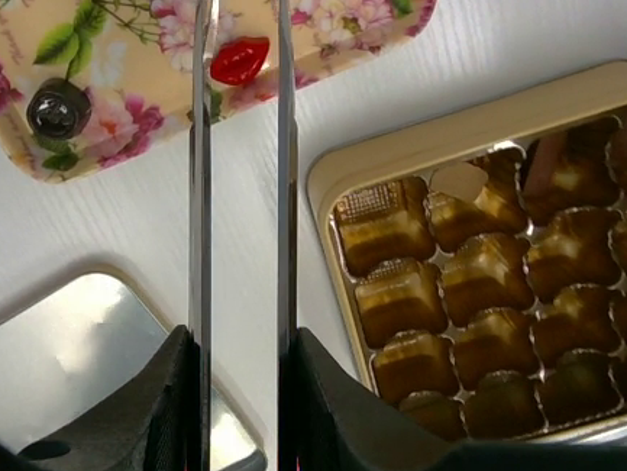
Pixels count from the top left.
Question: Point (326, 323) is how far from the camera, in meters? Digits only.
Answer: 0.341

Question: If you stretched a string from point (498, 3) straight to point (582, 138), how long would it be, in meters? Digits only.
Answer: 0.075

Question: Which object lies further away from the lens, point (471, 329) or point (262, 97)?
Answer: point (471, 329)

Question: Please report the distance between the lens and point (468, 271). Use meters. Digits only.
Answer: 0.318

